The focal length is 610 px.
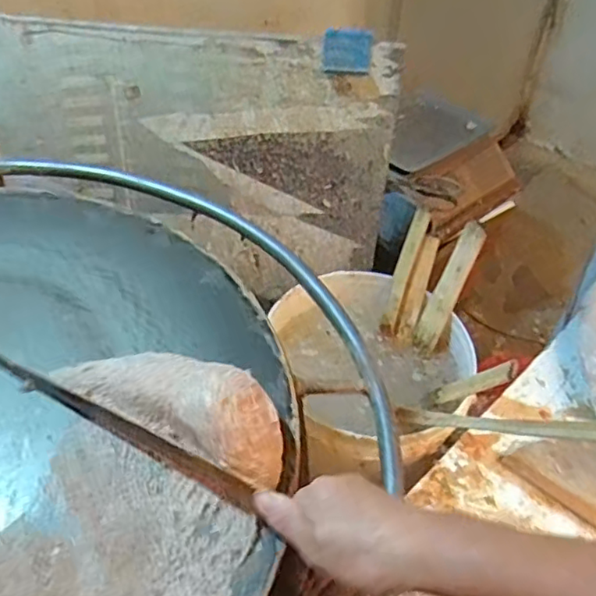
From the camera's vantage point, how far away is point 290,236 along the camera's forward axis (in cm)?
102.4

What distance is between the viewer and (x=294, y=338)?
0.872m

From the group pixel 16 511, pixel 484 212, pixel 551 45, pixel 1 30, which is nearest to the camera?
pixel 16 511

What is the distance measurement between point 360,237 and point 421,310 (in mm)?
204

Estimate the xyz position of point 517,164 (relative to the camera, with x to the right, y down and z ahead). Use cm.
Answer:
(86.7, -52.8, 240.7)

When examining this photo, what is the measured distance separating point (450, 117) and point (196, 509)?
1249 mm

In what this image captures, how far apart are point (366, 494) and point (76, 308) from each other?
0.342 m

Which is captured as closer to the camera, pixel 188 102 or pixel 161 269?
pixel 161 269

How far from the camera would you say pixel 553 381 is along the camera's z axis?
0.815 metres

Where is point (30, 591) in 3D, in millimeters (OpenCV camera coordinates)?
(-179, 196, 407)

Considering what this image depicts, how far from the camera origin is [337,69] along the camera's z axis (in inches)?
34.17

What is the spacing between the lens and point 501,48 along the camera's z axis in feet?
6.313

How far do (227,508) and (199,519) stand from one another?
2.2 cm

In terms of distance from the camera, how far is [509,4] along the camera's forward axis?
1854 mm

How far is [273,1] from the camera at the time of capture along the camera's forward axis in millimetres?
1248

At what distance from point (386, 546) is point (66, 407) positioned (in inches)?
11.42

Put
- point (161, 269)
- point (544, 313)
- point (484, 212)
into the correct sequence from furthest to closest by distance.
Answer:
point (544, 313), point (484, 212), point (161, 269)

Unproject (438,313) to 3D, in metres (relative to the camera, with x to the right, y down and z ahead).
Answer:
(0.198, 0.021, 0.857)

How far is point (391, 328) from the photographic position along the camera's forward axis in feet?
2.910

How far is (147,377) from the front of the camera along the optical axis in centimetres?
47.3

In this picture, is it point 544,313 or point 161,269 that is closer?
point 161,269

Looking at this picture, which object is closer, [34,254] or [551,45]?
[34,254]

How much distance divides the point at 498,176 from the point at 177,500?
1.201m
